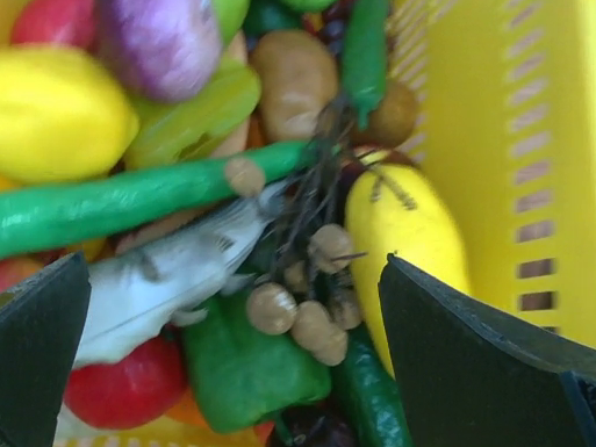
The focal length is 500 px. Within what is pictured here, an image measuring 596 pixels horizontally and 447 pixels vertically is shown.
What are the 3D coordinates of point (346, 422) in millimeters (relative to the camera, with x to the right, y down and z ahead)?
(25, 108, 281)

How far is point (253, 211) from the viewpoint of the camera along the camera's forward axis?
0.266 m

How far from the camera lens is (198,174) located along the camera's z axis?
25.8cm

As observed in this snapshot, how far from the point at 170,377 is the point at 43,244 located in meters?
0.095

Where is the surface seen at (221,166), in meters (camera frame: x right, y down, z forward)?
(-0.042, -0.030, 0.265)

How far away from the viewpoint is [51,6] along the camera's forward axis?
251 mm

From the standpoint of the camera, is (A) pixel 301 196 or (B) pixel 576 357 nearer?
(B) pixel 576 357

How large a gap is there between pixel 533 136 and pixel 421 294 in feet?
0.594

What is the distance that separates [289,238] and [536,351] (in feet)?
0.587

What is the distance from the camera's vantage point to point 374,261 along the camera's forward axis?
248 mm

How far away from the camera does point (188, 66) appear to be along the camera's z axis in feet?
0.737

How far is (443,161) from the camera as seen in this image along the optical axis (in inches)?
13.07

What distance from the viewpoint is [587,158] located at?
236 mm

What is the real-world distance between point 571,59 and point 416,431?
8.28 inches

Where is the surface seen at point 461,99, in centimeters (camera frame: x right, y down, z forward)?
(10.2, -7.9, 32.9)

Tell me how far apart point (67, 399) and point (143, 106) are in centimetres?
15.7

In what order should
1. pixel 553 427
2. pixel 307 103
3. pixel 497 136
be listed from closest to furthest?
pixel 553 427
pixel 497 136
pixel 307 103

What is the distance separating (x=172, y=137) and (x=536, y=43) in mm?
200

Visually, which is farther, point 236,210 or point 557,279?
point 236,210

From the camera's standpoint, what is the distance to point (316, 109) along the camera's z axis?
32.3cm

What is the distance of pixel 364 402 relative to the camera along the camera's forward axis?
0.278 metres

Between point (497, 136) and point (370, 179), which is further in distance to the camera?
point (497, 136)

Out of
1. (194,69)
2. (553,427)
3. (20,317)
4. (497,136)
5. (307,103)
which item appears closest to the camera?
(553,427)
